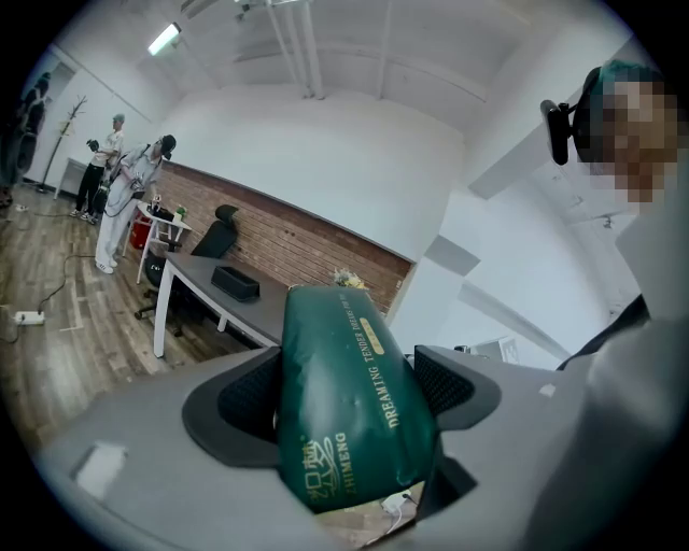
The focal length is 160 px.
Q1. From where this photo was taken, how far away is point (395, 133), in inches? No need to be exact.
A1. 49

Q2. What depth does the camera see the black box located at (235, 283) at, in inches? No need to be exact.
A2. 26

Q3. Camera distance of point (298, 170), in inches? No need to be exact.
A3. 50

Q4. How far back from the lens is point (462, 266), in inches? No need to be exact.
A4. 42

Q5. Estimate the camera's range to the packet located at (350, 398). In inches, please. No need to be exact.
A5. 3

Q6. Which is closer: point (492, 258), point (354, 415)?
A6. point (354, 415)

